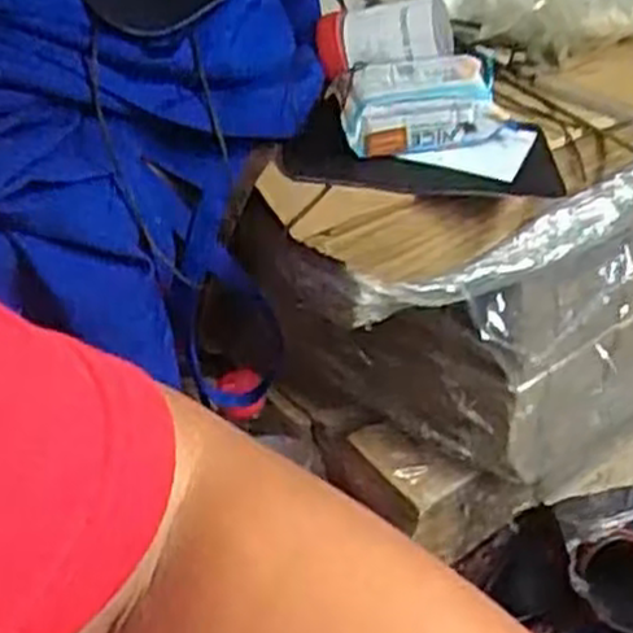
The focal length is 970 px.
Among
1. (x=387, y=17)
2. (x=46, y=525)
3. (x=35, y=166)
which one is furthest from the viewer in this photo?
(x=387, y=17)

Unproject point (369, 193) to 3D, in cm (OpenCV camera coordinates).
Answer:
(2.8, -6.4, 50.5)

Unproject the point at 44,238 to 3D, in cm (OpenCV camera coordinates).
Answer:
(-12.7, -3.7, 46.6)

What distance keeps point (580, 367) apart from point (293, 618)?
0.444 m

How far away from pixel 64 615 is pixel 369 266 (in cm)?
31.0

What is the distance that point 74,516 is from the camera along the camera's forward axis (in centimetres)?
21.9

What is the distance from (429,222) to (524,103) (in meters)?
0.095

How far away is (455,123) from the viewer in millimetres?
509

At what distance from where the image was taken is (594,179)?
0.557 meters

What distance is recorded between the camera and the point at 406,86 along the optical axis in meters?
0.506

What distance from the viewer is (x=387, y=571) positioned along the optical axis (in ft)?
0.777

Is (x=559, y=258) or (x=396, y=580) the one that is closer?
(x=396, y=580)

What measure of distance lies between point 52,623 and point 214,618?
37mm

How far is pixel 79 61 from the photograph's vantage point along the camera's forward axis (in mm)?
496

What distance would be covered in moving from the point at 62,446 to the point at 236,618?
2.24 inches

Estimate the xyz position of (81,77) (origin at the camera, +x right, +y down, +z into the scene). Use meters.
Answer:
(-0.117, -0.119, 0.497)

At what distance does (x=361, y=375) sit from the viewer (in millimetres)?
708

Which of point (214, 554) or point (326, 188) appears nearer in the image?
point (214, 554)

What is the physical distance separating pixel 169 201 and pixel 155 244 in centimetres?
2.7

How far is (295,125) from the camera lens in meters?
0.530

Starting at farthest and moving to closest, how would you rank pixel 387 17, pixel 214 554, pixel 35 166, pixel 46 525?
pixel 387 17, pixel 35 166, pixel 214 554, pixel 46 525

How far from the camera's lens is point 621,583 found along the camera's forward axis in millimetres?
706
